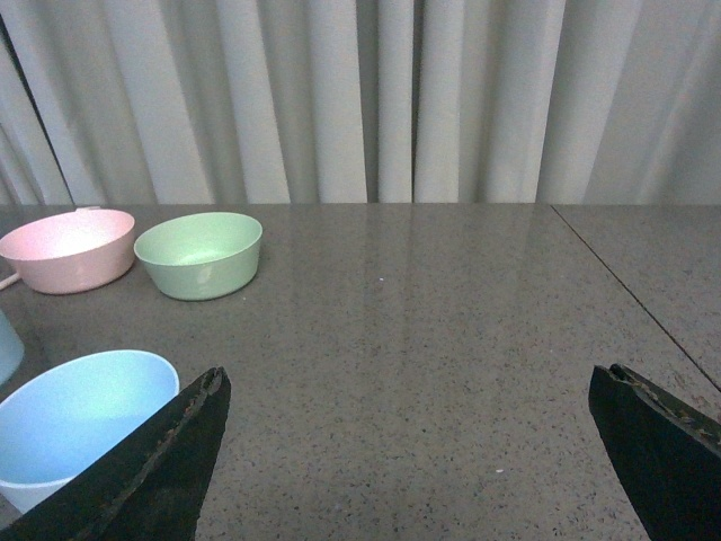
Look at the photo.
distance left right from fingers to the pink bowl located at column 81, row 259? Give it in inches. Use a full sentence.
The lateral move that lines the hand up with the pink bowl located at column 81, row 259 is 10 in left.
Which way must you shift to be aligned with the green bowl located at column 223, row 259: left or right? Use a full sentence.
In this image, the green bowl located at column 223, row 259 sits on the gripper's left.
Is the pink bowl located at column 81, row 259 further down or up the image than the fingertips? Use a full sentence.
The pink bowl located at column 81, row 259 is further up in the image.
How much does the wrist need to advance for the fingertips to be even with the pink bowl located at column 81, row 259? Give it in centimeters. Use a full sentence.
To be level with the pink bowl located at column 81, row 259, the gripper must still advance 29 cm.
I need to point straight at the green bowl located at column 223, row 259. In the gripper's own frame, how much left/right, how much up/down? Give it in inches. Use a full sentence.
The alignment correction needed for the green bowl located at column 223, row 259 in the end effector's frame is 5 in left and 5 in down.
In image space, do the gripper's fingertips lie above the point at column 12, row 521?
Yes.
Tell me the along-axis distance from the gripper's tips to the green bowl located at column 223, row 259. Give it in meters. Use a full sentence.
Measured along the approach axis, the fingertips are short of the green bowl located at column 223, row 259 by 0.27 m.
